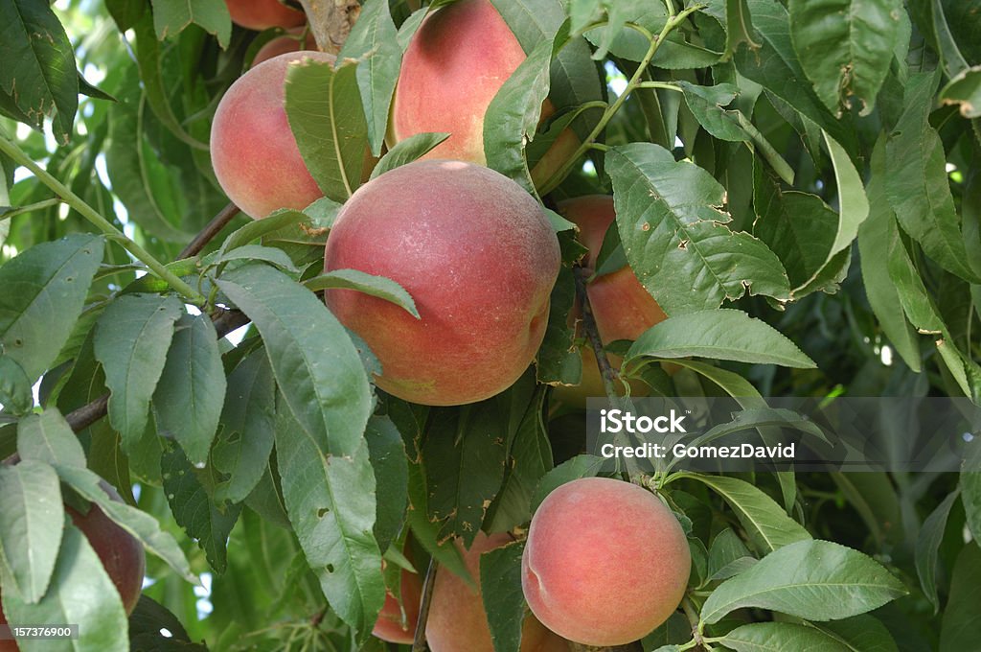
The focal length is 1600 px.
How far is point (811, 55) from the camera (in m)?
0.45
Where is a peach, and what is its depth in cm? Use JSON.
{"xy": [445, 278], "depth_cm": 49.9}
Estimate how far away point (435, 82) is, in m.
0.57
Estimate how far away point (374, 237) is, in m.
0.51
